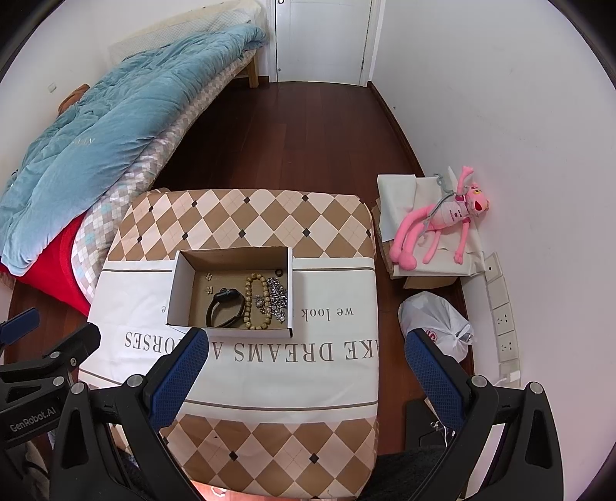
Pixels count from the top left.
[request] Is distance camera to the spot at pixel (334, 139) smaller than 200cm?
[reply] Yes.
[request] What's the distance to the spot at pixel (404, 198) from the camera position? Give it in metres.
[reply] About 0.829m from the camera.
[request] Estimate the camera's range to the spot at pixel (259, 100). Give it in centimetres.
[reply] It's 160.7cm away.
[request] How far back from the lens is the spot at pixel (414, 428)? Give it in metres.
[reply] Depth: 0.626m.
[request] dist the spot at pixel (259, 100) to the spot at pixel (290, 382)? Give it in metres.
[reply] Estimated: 2.020m.
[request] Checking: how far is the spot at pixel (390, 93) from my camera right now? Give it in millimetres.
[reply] Its depth is about 1386mm.
